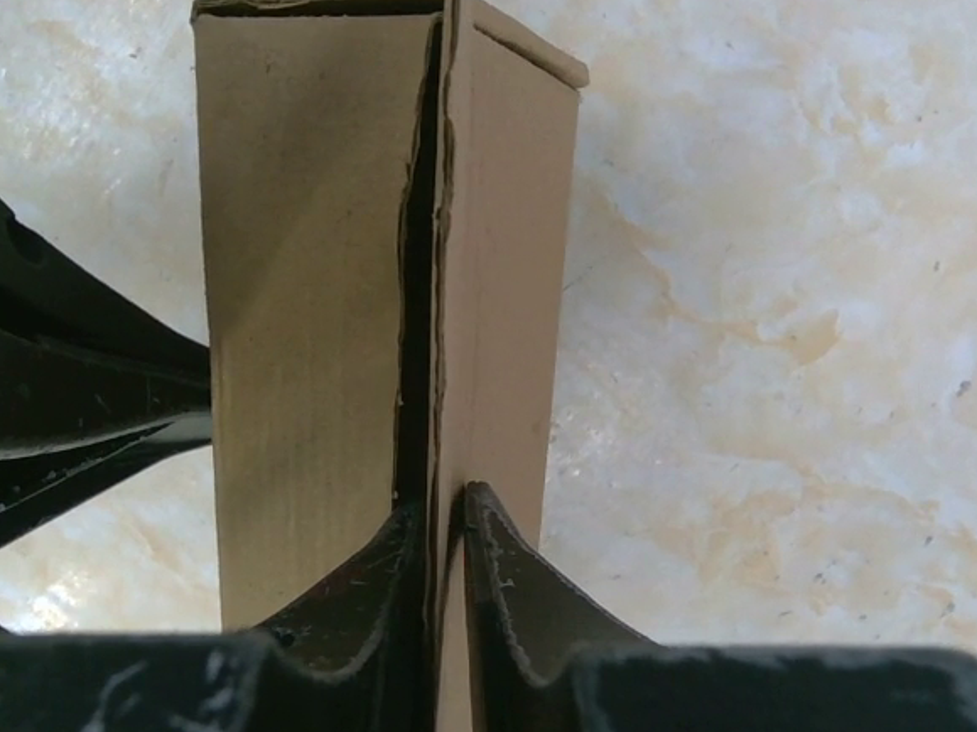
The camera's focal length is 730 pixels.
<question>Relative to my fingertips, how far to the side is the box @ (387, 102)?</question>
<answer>0.9 centimeters left</answer>
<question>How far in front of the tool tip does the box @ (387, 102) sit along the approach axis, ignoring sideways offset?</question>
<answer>3.2 centimeters</answer>
